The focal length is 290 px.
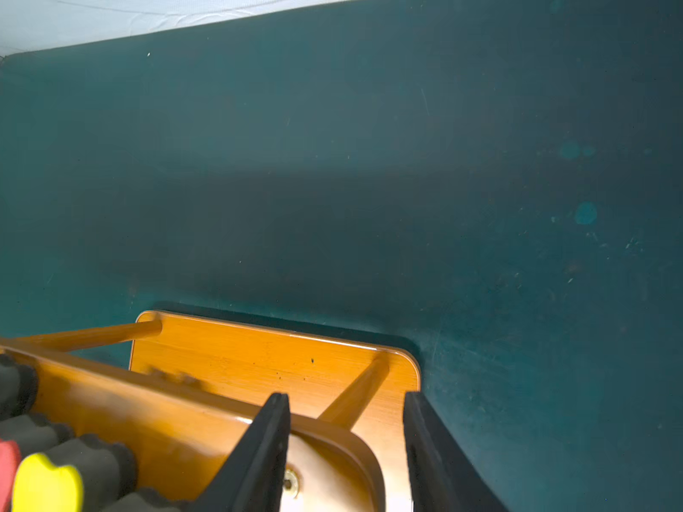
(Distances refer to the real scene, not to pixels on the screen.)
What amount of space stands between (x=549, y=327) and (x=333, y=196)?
0.615 feet

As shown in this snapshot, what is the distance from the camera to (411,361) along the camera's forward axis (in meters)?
0.22

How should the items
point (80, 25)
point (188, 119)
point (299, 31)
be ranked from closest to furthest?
point (299, 31) → point (188, 119) → point (80, 25)

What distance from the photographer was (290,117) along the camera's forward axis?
0.28 m

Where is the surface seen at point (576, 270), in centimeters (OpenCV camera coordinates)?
(15.9, 0.9, 19.8)

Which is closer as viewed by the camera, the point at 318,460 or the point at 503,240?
the point at 318,460

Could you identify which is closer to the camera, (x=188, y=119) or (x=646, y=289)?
(x=646, y=289)

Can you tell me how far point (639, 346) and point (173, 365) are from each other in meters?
0.37

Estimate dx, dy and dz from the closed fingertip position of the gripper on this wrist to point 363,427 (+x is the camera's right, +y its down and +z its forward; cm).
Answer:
(1.4, 7.4, 12.8)

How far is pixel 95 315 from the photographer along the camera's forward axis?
1.117 feet

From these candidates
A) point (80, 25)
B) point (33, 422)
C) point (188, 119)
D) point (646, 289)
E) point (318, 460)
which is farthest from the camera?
point (80, 25)

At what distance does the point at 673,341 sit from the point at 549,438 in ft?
0.30

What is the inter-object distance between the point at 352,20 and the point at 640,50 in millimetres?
226

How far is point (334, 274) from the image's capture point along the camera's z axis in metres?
0.25

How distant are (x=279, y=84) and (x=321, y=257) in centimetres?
17.7

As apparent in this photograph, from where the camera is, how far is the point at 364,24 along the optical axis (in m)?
0.27

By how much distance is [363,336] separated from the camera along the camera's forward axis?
0.24 metres

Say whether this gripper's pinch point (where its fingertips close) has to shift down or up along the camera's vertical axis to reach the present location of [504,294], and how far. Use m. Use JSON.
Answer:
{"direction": "up", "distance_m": 0.024}

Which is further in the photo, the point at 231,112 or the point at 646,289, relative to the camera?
the point at 231,112

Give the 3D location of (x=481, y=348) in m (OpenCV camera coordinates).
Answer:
(0.101, 0.062, 0.211)

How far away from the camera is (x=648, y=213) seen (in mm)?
190

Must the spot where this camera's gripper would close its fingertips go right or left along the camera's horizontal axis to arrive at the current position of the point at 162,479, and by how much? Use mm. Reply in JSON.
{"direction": "left", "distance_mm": 79}

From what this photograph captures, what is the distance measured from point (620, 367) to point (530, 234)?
0.304 ft

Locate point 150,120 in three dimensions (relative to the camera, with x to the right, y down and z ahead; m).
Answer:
(-0.237, -0.157, 0.349)

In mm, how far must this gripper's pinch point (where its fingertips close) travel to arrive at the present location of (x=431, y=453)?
32

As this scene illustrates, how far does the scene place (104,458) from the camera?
12.1 cm

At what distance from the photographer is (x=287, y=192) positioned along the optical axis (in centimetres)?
27.6
